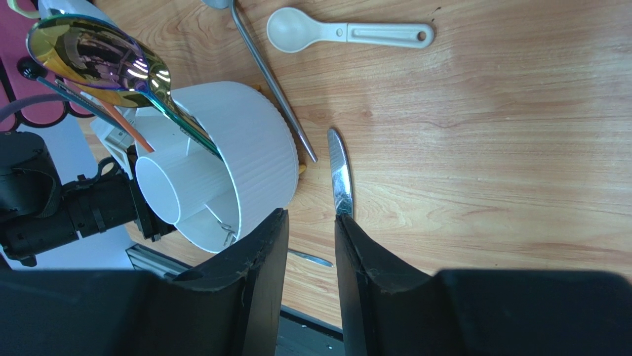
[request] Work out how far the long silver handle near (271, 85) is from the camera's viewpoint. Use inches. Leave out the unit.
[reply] 11.6
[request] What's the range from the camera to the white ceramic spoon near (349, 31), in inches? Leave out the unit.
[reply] 8.9
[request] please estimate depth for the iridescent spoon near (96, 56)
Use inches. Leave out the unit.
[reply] 6.4
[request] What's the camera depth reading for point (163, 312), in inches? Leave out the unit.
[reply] 1.4
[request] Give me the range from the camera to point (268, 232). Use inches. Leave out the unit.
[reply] 4.4
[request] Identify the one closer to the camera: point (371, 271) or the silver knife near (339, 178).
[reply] point (371, 271)
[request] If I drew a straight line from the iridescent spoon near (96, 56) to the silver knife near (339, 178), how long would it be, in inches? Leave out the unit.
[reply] 7.9
